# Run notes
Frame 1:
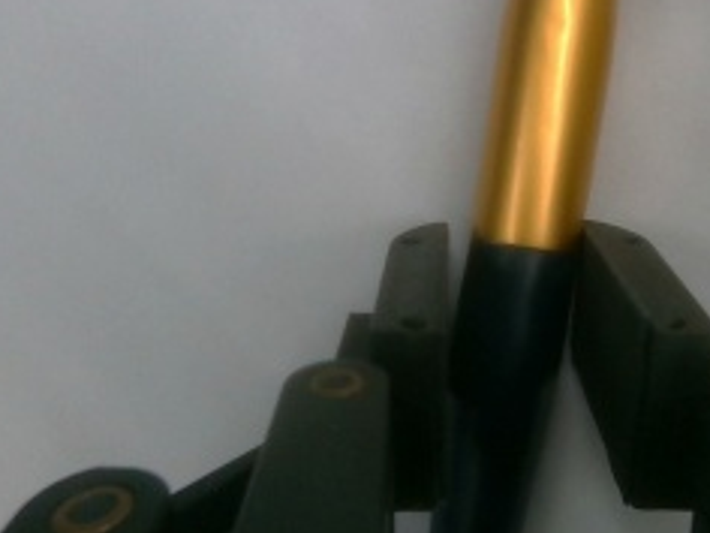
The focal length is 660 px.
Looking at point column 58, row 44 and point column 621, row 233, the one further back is point column 58, row 44.
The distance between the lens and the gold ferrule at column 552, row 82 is seven centimetres.
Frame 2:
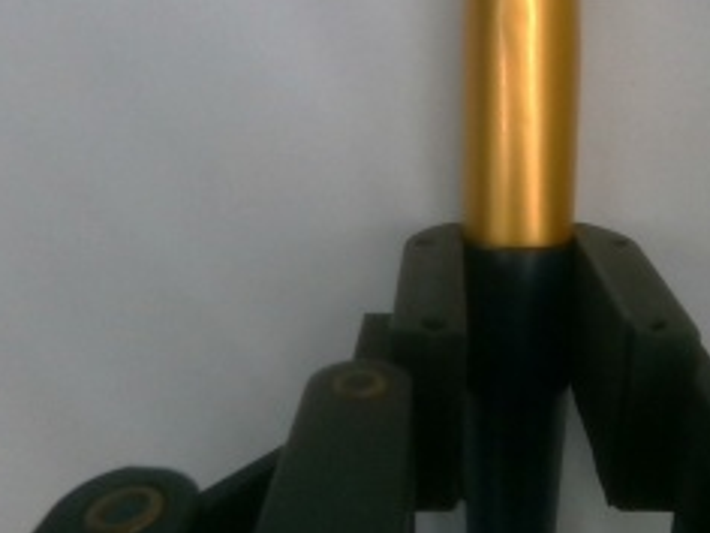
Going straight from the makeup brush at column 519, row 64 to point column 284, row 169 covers five centimetres.
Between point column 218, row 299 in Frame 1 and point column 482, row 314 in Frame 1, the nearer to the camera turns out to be point column 482, row 314 in Frame 1.
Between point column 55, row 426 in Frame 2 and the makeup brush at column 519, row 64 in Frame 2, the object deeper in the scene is point column 55, row 426 in Frame 2.
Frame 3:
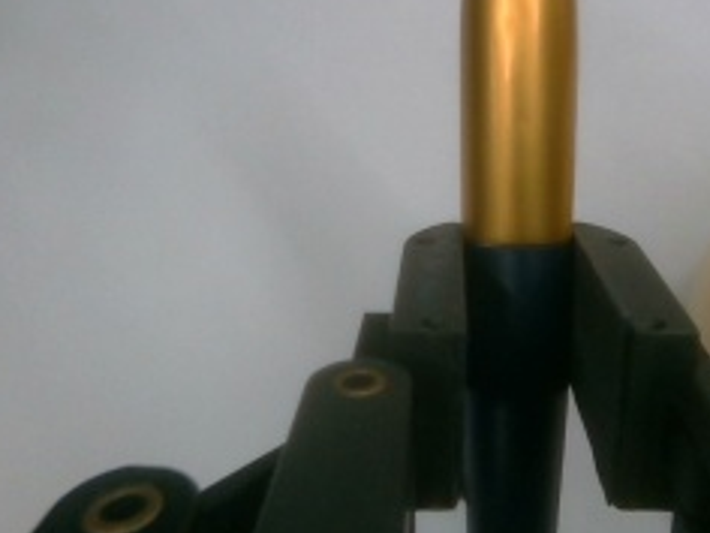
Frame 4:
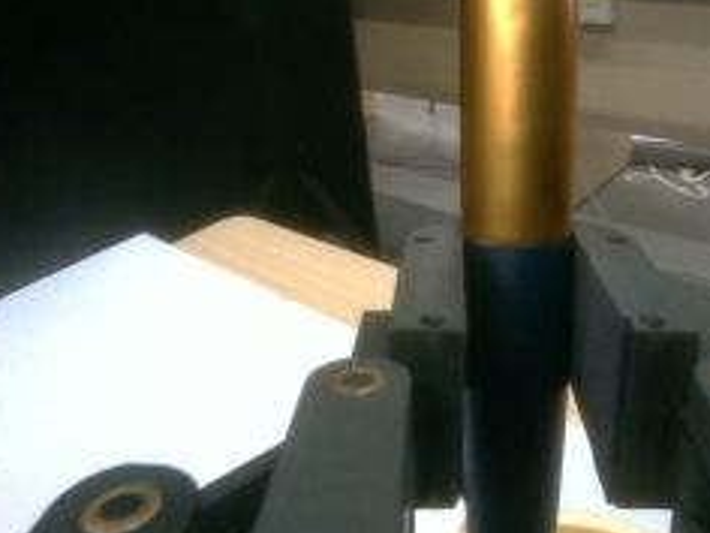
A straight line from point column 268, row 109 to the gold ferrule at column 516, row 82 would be one hundred thirty-two centimetres long.
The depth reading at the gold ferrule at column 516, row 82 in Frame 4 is eight centimetres.
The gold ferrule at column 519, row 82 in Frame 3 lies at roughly seven centimetres from the camera.
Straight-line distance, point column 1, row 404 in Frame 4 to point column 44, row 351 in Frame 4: five centimetres.
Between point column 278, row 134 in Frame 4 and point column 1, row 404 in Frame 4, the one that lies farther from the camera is point column 278, row 134 in Frame 4.
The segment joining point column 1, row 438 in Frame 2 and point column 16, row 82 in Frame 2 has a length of six centimetres.
